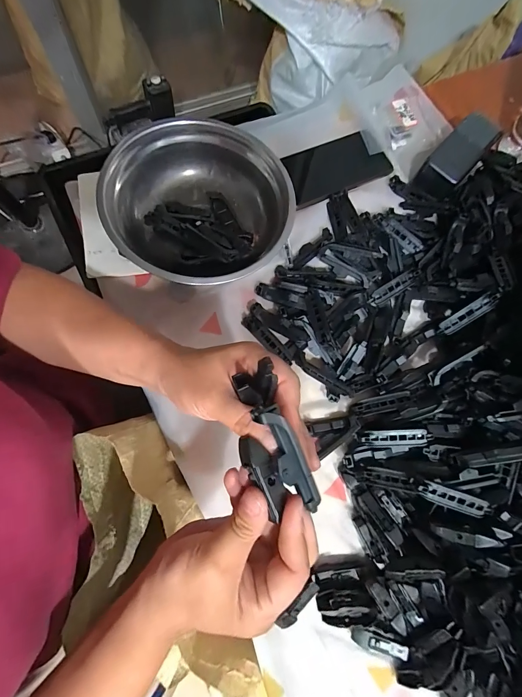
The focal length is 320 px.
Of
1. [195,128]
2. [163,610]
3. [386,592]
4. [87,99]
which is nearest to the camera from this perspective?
[163,610]

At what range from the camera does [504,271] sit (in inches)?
14.47

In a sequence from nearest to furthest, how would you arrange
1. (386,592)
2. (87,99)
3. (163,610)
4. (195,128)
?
(163,610) < (386,592) < (195,128) < (87,99)

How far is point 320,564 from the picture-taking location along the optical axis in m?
0.328

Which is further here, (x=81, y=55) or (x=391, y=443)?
(x=81, y=55)

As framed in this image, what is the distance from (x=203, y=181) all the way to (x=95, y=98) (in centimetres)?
93.0

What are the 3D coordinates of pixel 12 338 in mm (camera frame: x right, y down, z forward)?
(-210, -8, 272)

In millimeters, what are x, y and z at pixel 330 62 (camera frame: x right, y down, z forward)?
(184, -757, 849)

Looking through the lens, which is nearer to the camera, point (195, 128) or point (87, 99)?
point (195, 128)

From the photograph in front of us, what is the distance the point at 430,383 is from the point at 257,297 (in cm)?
22.2

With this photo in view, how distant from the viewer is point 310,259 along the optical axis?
0.415 meters

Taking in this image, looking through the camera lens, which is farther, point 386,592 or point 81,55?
point 81,55

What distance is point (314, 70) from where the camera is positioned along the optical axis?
865 millimetres

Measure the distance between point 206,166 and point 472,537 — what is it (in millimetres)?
490

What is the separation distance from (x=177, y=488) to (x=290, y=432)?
0.196m

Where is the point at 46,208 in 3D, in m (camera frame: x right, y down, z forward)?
(-0.629, -0.409, 0.943)

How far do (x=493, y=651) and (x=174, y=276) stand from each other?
1.539ft

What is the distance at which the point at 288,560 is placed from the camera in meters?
0.182

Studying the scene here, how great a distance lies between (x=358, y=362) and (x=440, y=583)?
222 millimetres

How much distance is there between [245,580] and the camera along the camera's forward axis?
187 millimetres

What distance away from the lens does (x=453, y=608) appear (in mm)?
304

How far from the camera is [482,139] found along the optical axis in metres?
0.438

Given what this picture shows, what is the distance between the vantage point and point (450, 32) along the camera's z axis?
0.826 meters
